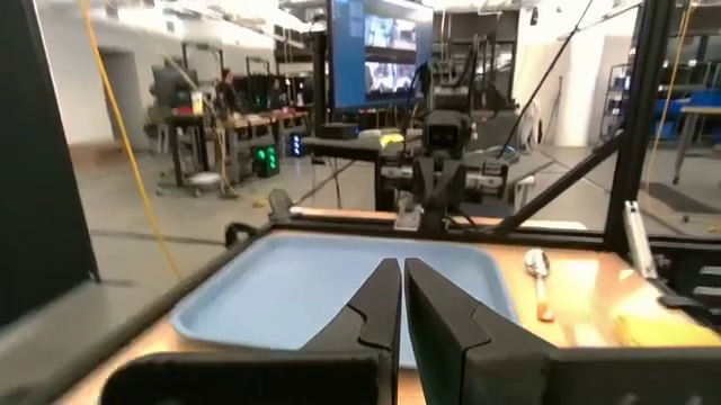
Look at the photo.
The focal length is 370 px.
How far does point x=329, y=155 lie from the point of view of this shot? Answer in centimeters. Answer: 135.7 cm
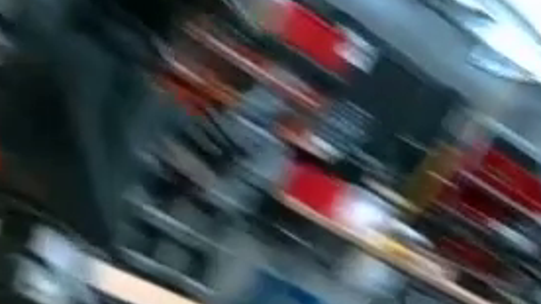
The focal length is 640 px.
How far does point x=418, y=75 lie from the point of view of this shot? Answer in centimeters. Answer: 397.2 cm
